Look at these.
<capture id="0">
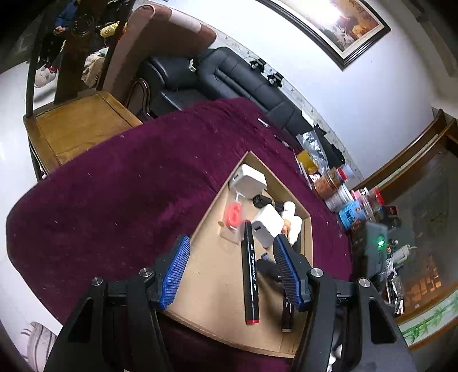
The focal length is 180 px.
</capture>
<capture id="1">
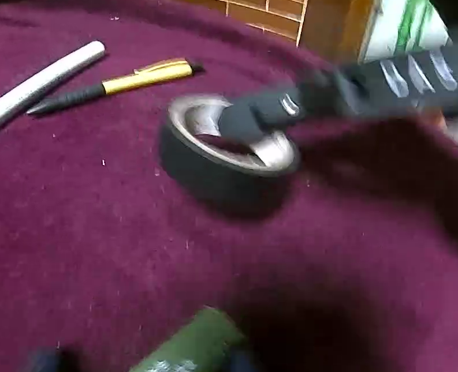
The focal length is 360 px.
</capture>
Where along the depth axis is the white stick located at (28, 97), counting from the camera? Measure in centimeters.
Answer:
Approx. 20.7 cm.
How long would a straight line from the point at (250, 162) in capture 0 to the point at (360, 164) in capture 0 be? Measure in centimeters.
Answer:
Approx. 198.0 cm.
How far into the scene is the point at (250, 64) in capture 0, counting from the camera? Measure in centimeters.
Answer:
Approx. 131.1 cm.
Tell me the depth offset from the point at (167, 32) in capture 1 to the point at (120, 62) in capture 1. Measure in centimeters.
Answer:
Approx. -5.0 cm.
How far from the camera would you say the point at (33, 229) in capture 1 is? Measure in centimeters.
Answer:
Approx. 15.0 cm.
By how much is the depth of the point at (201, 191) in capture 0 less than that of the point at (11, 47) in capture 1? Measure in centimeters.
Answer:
4.9 cm.
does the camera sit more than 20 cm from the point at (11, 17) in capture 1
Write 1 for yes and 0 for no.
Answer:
1
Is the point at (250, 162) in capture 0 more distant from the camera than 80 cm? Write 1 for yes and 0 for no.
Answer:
0
